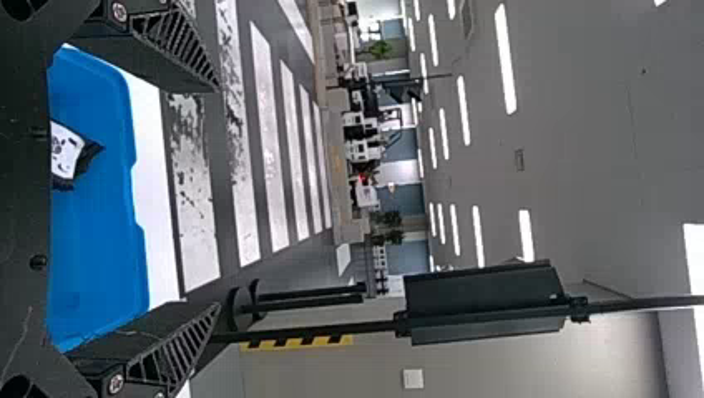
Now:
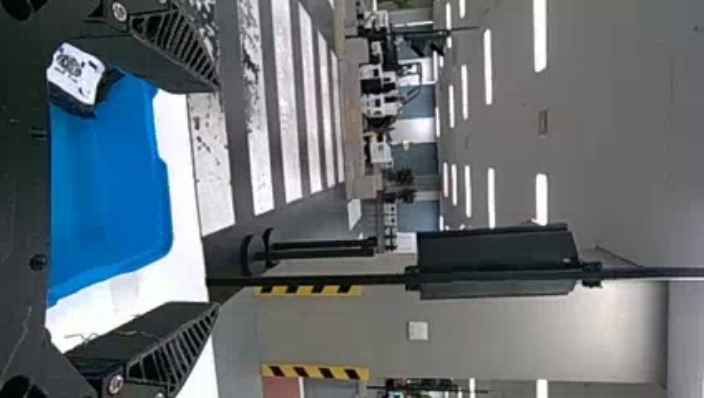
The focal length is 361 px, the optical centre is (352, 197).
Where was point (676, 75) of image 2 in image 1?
[633, 113]
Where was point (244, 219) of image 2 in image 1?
[230, 272]
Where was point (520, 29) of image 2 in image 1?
[490, 75]
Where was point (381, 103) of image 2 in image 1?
[364, 148]
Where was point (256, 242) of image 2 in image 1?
[242, 295]
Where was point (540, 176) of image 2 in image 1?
[522, 212]
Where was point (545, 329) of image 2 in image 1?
[542, 368]
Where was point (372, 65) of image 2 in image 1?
[354, 112]
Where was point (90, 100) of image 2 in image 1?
[69, 174]
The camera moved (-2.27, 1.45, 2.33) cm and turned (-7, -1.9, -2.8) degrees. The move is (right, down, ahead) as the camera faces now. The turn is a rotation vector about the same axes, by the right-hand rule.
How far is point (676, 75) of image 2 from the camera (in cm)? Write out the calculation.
Same point in image 1: (633, 113)
Lens distortion: small
Without the rotation = (633, 113) rotated by (7, 1.9, 2.8) degrees = (668, 77)
Shift in x = 668 - 676 = -8 px, too small to triangulate
Depth by eye: about 208.5 cm
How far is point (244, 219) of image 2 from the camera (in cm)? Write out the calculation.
Same point in image 1: (230, 272)
Lens distortion: small
Without the rotation = (230, 272) rotated by (7, 1.9, 2.8) degrees = (243, 221)
Shift in y = 221 - 219 = 2 px, too small to triangulate
Depth by eye: about 256.1 cm
